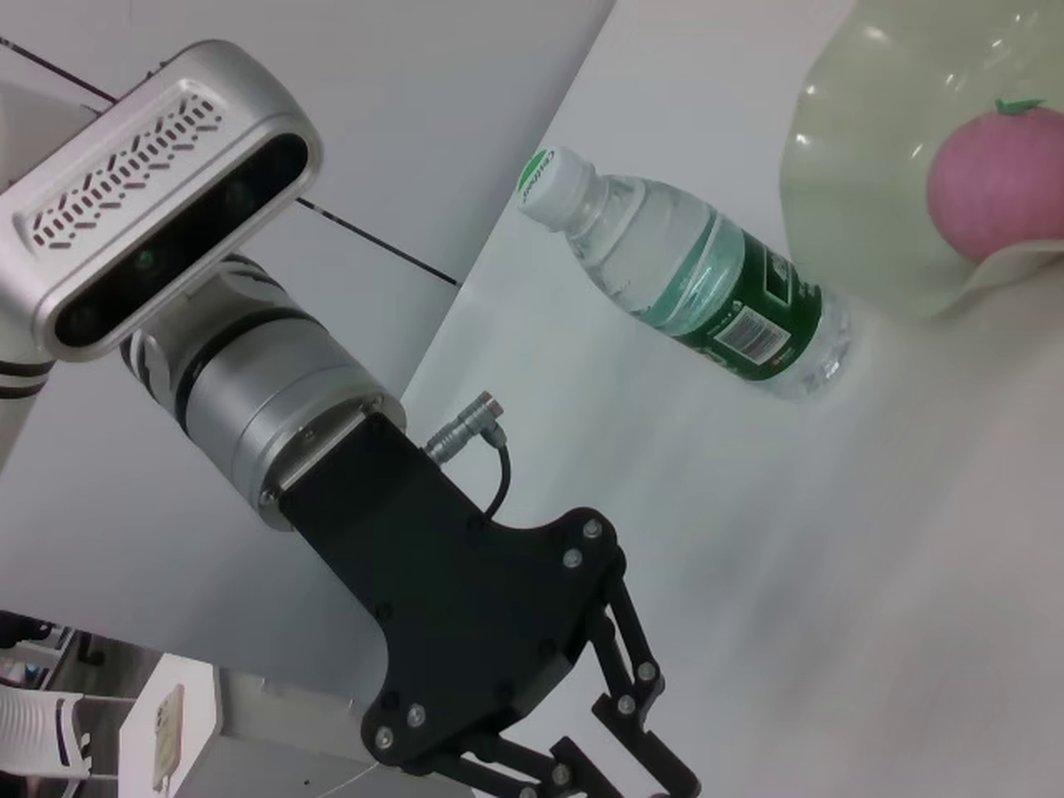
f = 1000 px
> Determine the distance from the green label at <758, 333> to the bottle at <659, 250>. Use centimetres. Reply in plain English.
The segment joining the green label at <758, 333> and the bottle at <659, 250> has a length of 6.5 cm.
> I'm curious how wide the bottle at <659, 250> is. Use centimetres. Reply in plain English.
The span of the bottle at <659, 250> from edge to edge is 5.7 cm.
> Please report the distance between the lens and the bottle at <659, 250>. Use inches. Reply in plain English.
The camera is separated from the bottle at <659, 250> by 17.0 in.
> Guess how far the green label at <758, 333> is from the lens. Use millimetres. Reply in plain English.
The depth of the green label at <758, 333> is 457 mm.
